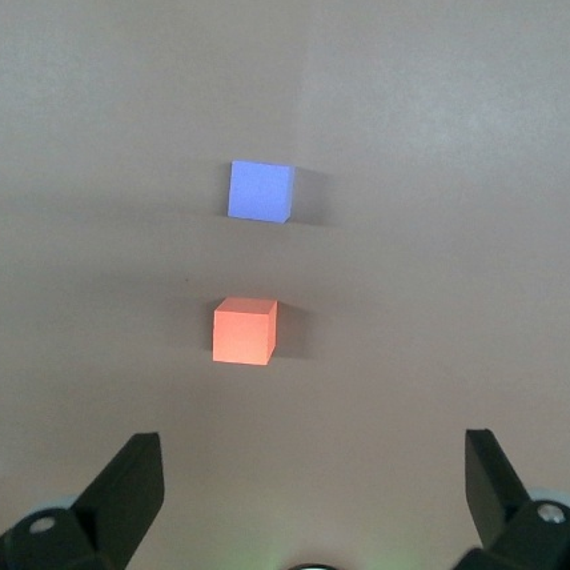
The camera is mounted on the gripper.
### Please find the distance between the purple block located at [261, 191] and the gripper's fingertips.
1) 0.404 metres
2) 0.650 metres
1

### Is the orange block located at [245, 332] on the gripper's right or left side?
1) right
2) left
2

### How far does the TCP still need to travel forward to reach the level of the orange block located at [245, 332]?
1) 0.406 metres
2) 0.185 metres
1

